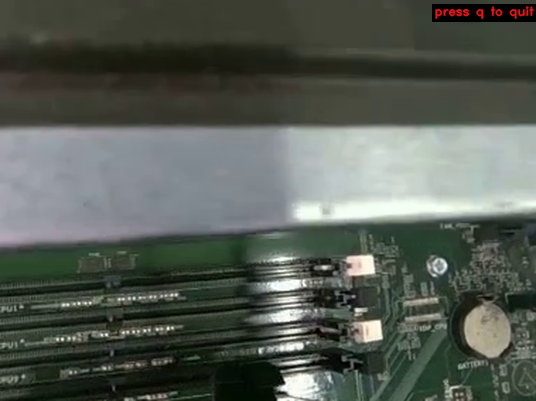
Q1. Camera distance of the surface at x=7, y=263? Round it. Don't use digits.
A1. Sixteen centimetres

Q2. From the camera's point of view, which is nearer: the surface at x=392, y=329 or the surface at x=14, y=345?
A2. The surface at x=14, y=345

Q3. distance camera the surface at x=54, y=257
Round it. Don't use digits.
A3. Seventeen centimetres

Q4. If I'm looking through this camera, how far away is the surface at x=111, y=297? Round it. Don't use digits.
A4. Seventeen centimetres

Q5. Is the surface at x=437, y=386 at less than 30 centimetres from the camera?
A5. Yes

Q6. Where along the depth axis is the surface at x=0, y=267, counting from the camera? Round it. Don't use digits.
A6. Sixteen centimetres

